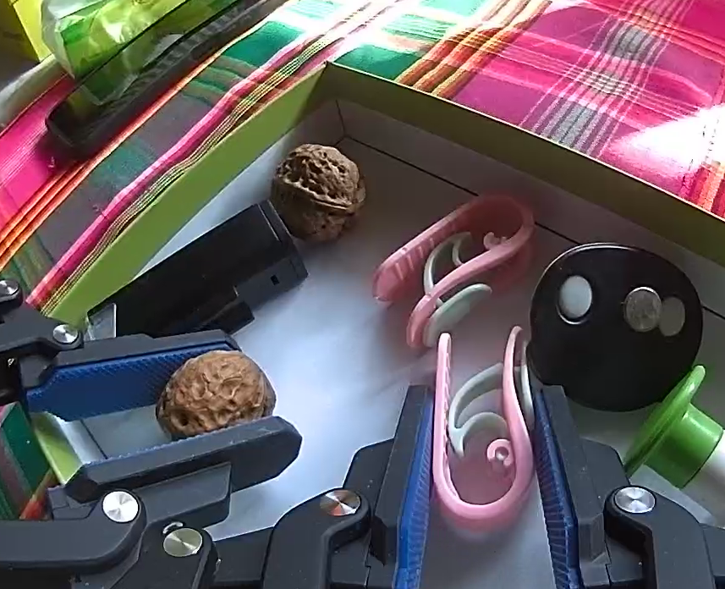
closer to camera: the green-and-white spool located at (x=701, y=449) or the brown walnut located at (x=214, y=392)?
The green-and-white spool
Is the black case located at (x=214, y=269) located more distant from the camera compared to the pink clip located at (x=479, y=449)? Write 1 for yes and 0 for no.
1
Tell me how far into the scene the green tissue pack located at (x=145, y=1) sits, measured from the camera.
11.2 in
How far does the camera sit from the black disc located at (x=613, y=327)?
4.3 in
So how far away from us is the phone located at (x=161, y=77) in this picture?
9.6 in
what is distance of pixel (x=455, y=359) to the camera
5.4 in
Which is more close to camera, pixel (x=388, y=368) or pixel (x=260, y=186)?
Pixel (x=388, y=368)
